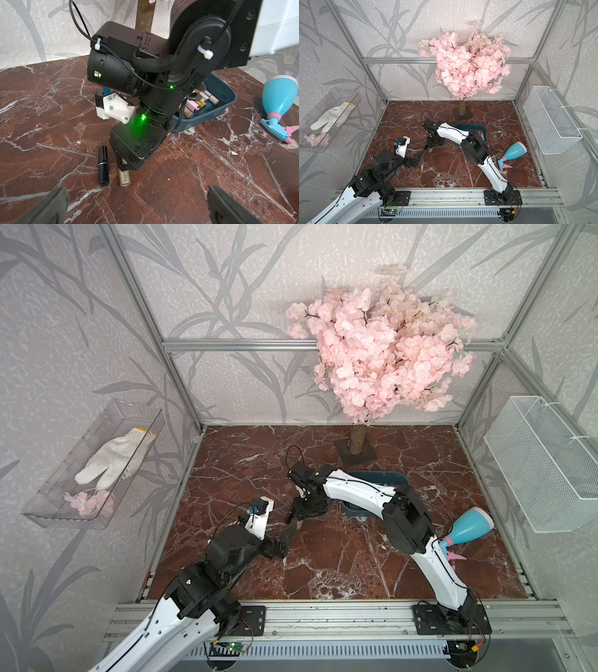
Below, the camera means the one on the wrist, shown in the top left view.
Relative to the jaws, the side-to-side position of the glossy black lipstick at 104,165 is 0.07 metres left.
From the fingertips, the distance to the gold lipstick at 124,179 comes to 0.21 metres.
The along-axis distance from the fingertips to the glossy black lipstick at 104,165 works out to 0.15 metres.
